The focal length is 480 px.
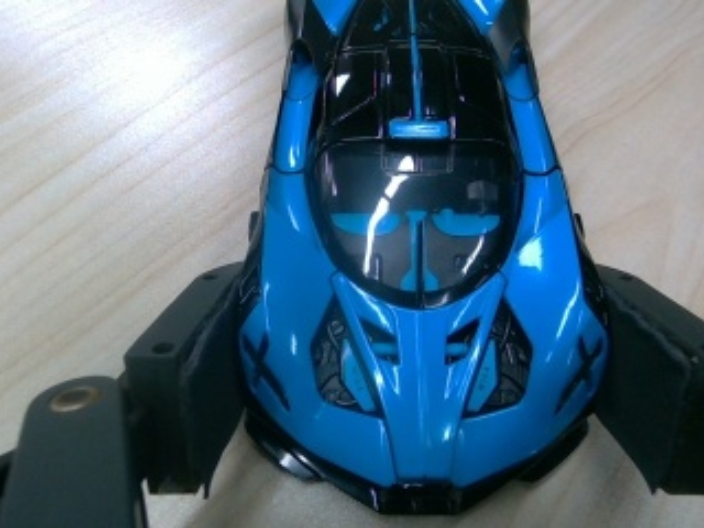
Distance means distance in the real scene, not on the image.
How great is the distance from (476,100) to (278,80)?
86 millimetres

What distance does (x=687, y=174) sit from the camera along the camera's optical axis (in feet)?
0.435

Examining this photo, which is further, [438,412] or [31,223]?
[31,223]

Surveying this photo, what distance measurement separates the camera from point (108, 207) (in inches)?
5.10

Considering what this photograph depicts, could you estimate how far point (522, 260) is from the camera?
0.080 meters

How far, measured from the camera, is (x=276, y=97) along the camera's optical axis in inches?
5.93

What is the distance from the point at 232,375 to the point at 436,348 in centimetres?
3.4

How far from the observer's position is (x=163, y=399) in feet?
0.210

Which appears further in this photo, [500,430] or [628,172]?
[628,172]

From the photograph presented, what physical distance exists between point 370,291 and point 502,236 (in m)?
0.025

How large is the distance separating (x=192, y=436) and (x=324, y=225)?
0.039m

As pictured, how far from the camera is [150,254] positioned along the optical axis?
0.122 metres

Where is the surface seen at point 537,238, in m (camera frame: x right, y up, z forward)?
(0.032, 0.004, 0.082)

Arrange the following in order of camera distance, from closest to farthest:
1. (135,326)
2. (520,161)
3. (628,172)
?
(520,161), (135,326), (628,172)

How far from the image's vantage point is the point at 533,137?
0.092 meters

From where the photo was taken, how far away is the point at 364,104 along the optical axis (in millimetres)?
89

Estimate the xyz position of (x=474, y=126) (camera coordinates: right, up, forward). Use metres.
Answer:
(0.022, 0.025, 0.086)

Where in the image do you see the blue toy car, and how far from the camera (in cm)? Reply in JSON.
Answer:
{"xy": [414, 254], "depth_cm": 7.9}
